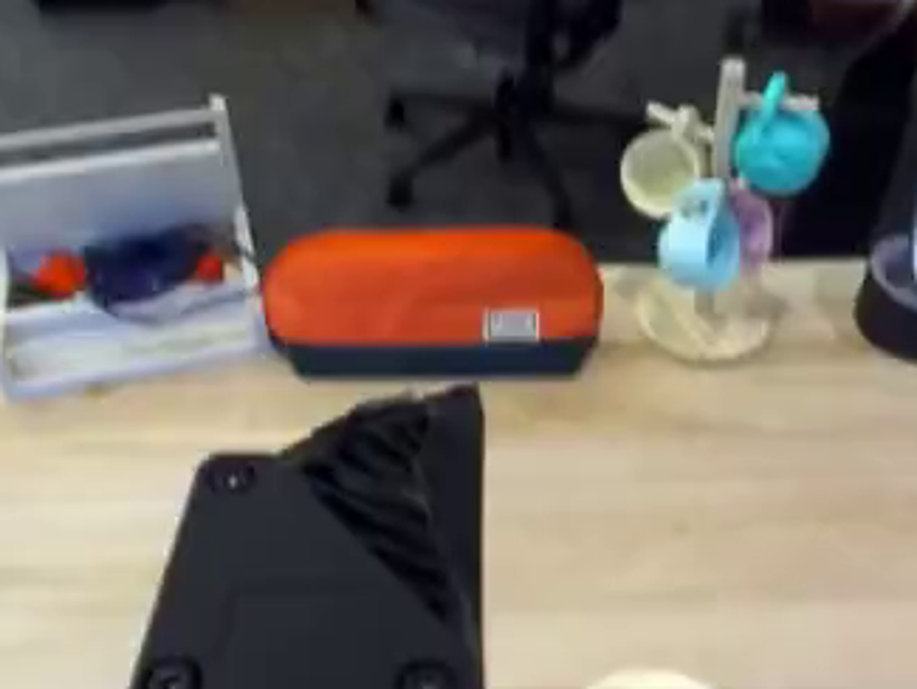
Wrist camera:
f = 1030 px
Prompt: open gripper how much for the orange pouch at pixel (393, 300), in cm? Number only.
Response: 10.2

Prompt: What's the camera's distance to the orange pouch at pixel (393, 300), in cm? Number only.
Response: 69.2

